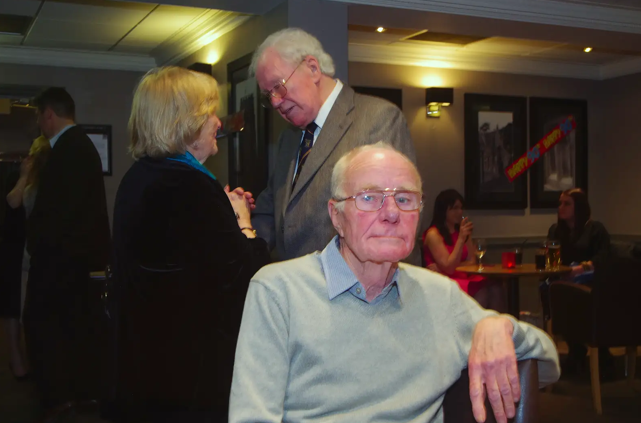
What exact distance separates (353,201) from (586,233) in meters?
4.49

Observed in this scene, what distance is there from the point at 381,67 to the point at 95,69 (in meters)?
3.05

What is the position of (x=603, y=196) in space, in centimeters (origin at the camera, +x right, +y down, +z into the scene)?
(338, -18, 815)

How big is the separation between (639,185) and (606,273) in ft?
12.4

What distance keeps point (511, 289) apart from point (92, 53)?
4837 mm

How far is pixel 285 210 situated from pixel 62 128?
6.75 ft

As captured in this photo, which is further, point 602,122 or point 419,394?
point 602,122

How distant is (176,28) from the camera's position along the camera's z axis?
6081 mm

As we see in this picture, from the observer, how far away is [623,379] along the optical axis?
5378 millimetres

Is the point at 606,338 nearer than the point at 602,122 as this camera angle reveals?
Yes

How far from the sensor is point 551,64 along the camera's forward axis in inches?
311

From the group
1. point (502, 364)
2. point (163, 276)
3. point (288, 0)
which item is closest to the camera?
point (502, 364)

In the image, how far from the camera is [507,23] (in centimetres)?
525

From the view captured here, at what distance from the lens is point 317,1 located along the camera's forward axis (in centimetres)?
451

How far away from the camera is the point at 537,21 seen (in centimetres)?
527

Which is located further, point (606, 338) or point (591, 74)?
point (591, 74)

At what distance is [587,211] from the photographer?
5.62 m

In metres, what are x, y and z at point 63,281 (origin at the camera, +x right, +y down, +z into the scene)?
(-1.41, 0.38, 3.74)

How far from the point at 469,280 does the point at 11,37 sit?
4.72 meters

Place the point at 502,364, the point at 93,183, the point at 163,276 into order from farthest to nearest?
the point at 93,183, the point at 163,276, the point at 502,364

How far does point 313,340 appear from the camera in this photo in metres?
1.51

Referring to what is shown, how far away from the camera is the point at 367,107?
2.29m

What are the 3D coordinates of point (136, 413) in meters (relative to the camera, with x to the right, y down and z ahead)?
(-0.54, 0.60, 2.01)
